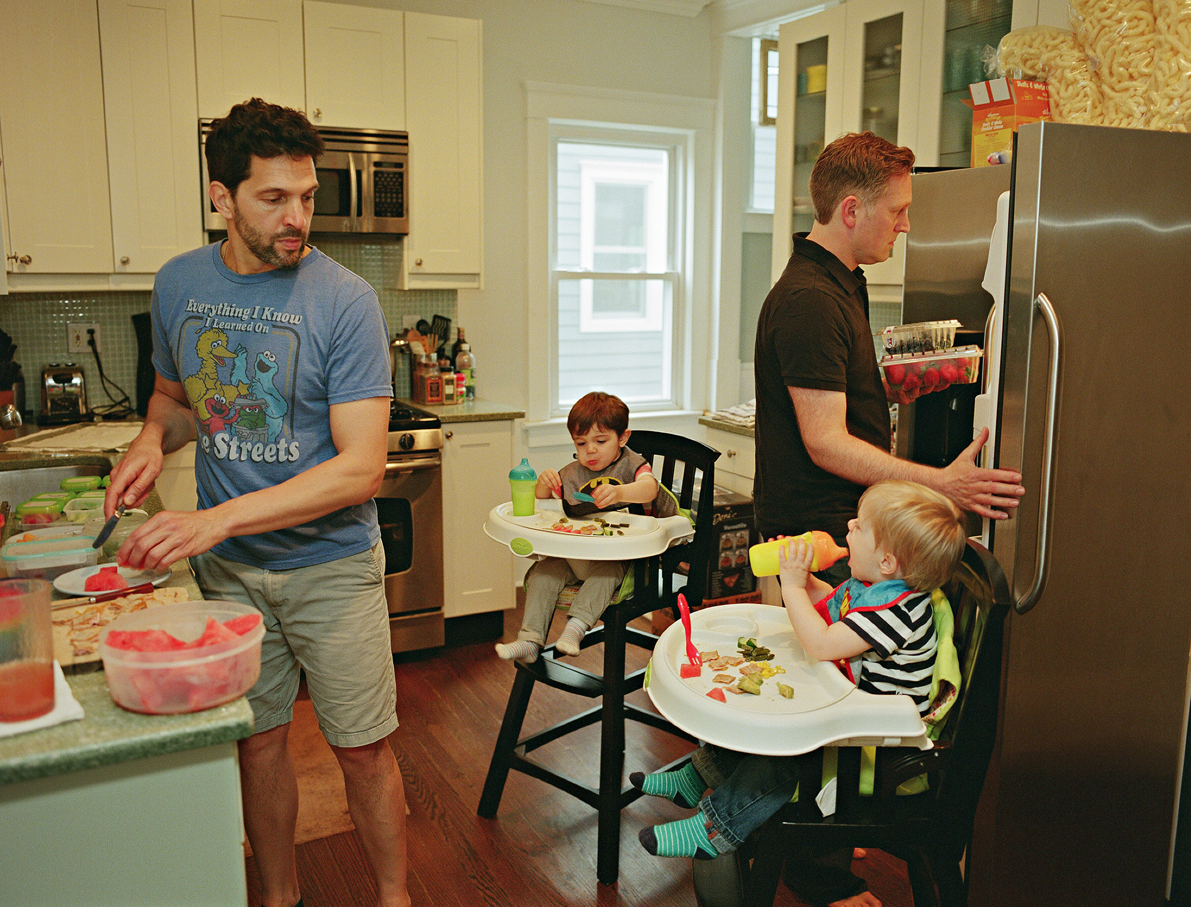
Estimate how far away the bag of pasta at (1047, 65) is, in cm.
234.4
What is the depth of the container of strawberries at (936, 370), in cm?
212.5
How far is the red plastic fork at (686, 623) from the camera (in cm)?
171.7
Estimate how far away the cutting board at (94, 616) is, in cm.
138.9
